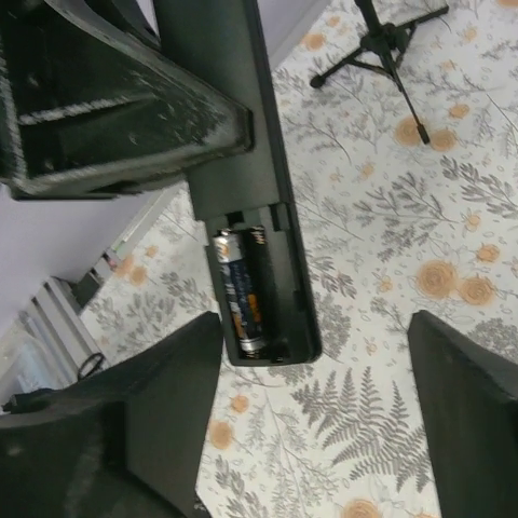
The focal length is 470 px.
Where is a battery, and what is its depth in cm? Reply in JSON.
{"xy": [241, 294], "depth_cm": 16.1}
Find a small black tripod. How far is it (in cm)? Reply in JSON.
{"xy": [387, 37], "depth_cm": 50.5}
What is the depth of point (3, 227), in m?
0.629
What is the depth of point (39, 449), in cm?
5.4
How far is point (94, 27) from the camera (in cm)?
15.1
